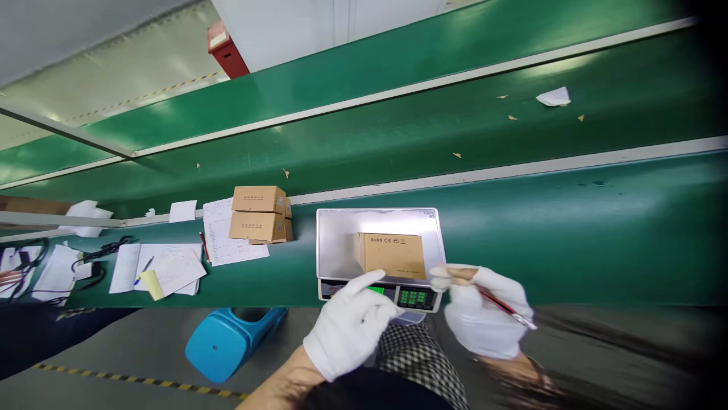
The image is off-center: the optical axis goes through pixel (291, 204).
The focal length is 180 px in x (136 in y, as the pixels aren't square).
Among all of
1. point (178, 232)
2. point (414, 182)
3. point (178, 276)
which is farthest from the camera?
point (178, 232)

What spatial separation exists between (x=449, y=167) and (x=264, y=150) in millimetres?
606

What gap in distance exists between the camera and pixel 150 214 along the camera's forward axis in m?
0.751

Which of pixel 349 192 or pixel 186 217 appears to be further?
pixel 186 217

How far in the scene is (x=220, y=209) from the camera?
2.198 ft

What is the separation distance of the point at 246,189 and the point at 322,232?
0.235 meters

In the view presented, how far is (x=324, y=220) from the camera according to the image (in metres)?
0.434

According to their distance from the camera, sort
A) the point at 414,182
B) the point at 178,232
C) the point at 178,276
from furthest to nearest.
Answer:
1. the point at 178,232
2. the point at 178,276
3. the point at 414,182

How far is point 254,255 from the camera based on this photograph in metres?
0.594

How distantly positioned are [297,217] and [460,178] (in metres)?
0.491

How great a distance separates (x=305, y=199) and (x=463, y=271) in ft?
1.359

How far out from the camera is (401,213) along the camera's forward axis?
1.317 ft

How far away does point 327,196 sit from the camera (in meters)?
0.559

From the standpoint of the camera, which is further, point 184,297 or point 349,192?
point 184,297

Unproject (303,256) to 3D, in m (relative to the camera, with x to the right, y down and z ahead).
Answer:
(0.039, 0.227, 0.591)

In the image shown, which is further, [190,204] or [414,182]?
[190,204]

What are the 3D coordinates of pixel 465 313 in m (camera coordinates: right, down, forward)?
(0.187, 0.156, 0.193)

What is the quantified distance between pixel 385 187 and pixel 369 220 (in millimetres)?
210

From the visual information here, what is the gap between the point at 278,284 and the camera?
61.5 cm

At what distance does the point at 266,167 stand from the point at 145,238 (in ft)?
2.049

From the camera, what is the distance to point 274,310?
3.415 ft

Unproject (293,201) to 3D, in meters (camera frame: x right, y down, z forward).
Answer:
(0.005, -0.015, 0.587)

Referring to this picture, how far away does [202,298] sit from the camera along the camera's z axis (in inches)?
25.18
